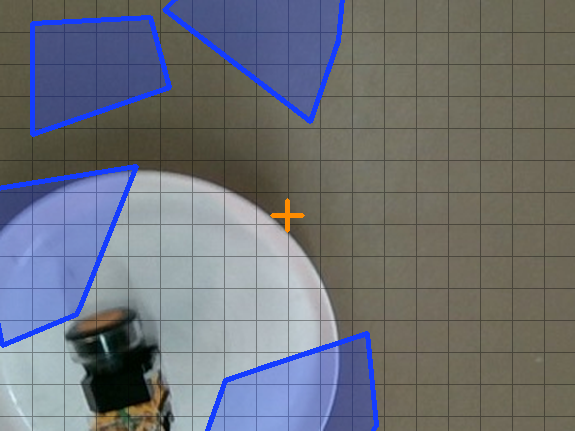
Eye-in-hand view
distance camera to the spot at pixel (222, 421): 32.8 centimetres
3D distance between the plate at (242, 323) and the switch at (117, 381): 6.5 centimetres
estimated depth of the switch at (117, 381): 29.5 centimetres
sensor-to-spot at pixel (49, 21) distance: 31.0 centimetres
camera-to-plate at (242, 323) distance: 32.3 centimetres
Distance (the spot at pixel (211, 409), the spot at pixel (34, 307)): 10.1 centimetres
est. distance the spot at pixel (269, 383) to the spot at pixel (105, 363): 8.1 centimetres
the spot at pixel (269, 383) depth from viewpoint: 32.5 centimetres
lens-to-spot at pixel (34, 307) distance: 32.0 centimetres
